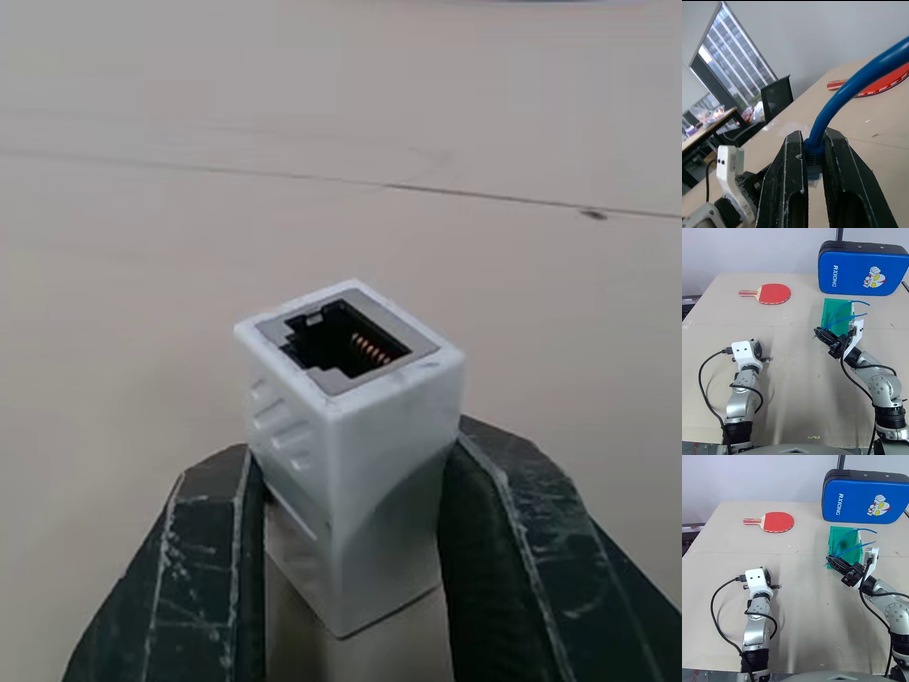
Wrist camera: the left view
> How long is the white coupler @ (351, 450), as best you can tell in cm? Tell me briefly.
Roughly 3.9 cm.
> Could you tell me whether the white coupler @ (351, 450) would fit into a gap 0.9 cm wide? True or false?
false
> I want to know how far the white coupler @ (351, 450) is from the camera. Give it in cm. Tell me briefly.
It's about 8.1 cm away.
